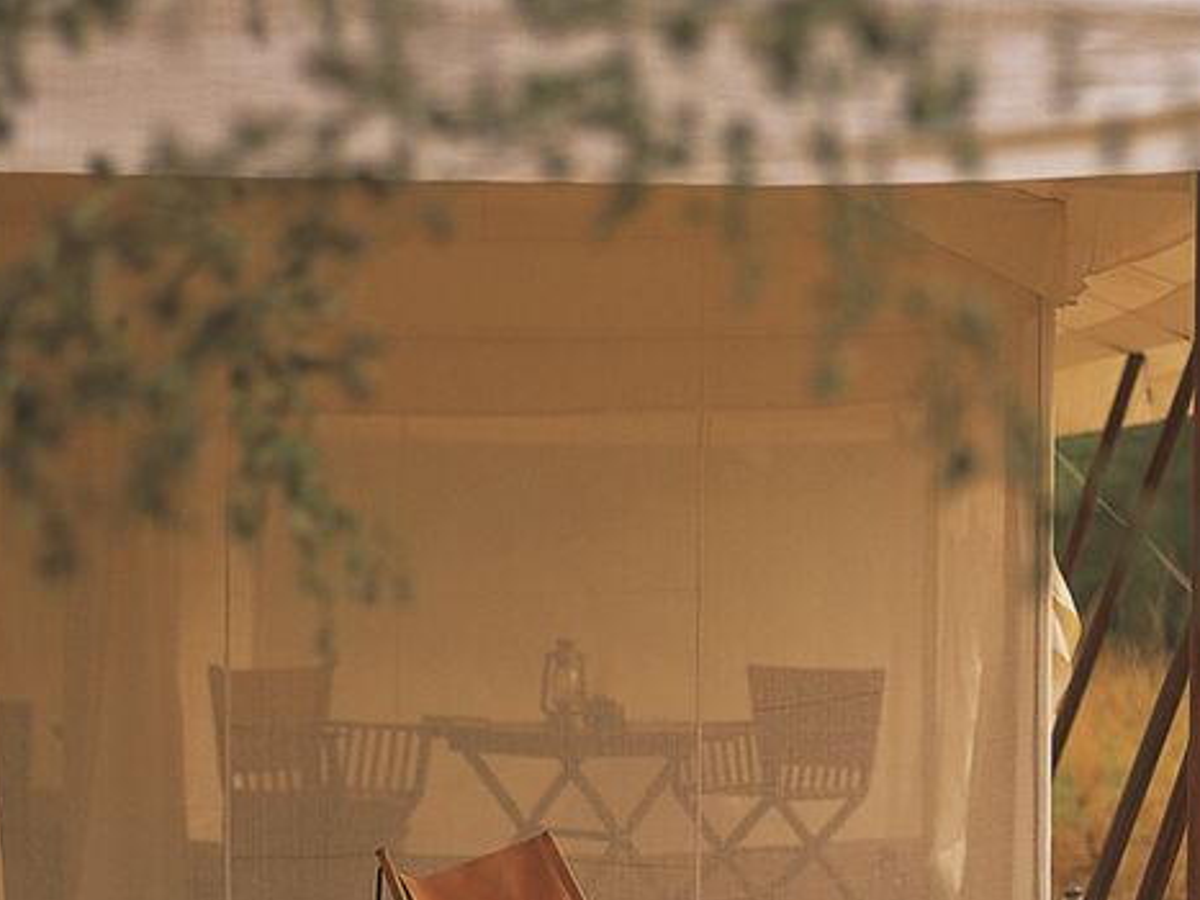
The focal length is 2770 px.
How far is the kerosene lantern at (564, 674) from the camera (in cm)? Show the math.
Edge pixels: (566, 636), (562, 723)
Physical size ≈ 20.4 cm
Size in the image = √((566 - 562)² + (723 - 636)²) = 87 px
Depth = focal length × physical size / size in the image = 2770 × 20.4 / 87 = 649.5 cm
